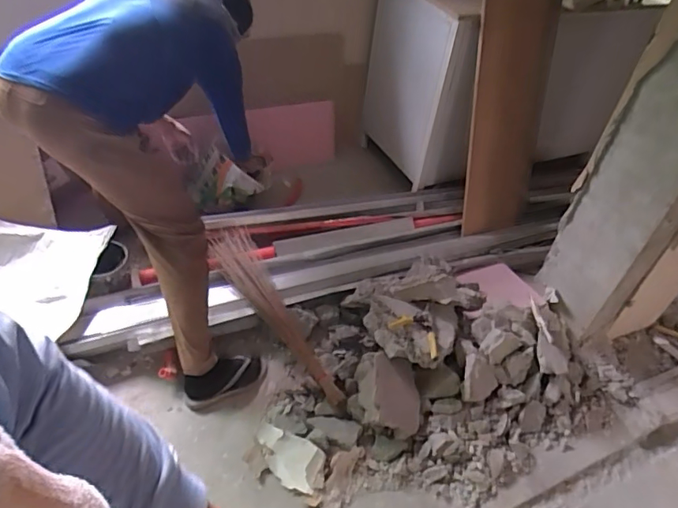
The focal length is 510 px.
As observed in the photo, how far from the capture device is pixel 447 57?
6.637 feet

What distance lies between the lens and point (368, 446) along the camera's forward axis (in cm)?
144.2

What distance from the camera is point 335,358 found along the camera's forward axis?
1650mm

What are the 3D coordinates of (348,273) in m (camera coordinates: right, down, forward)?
(0.034, 0.070, 1.840)

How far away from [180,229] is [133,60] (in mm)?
453

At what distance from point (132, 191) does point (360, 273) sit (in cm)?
83.5

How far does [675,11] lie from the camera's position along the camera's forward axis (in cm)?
137.0

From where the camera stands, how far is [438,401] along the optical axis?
1.515 meters

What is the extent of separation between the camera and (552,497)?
1.417m

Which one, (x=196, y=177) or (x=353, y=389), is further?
(x=196, y=177)

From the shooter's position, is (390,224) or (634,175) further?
(390,224)

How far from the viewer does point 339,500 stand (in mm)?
1349

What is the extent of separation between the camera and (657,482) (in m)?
1.469

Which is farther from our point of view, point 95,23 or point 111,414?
point 95,23

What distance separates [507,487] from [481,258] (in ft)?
2.879

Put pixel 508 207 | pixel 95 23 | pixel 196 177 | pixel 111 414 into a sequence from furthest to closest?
1. pixel 508 207
2. pixel 196 177
3. pixel 95 23
4. pixel 111 414

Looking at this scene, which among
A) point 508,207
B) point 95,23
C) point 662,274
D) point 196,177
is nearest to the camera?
point 95,23

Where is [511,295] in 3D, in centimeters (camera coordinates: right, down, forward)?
(59.3, 14.3, 174.5)

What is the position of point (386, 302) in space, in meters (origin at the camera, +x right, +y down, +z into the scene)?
(0.149, 0.154, 1.614)

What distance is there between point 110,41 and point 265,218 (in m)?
0.770

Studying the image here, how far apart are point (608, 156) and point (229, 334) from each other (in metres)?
1.275

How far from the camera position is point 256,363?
1602mm

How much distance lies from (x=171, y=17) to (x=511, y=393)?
4.686ft
